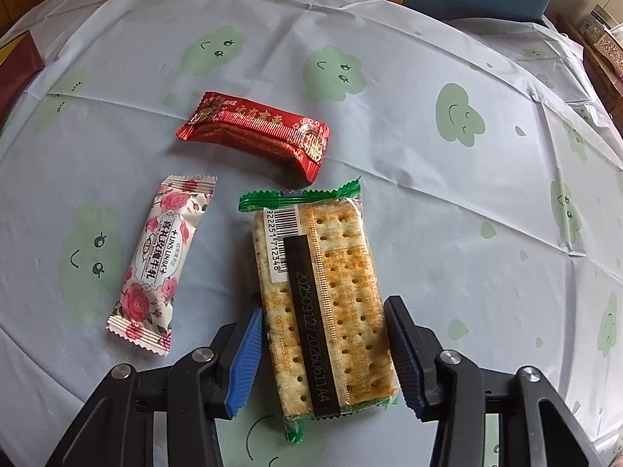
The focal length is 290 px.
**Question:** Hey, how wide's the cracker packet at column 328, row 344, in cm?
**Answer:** 4.5 cm.

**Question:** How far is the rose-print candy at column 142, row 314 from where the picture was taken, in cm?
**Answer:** 9.8 cm.

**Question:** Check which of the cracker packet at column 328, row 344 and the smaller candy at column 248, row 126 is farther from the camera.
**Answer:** The smaller candy.

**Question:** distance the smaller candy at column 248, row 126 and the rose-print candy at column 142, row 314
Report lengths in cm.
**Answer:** 10.1 cm.

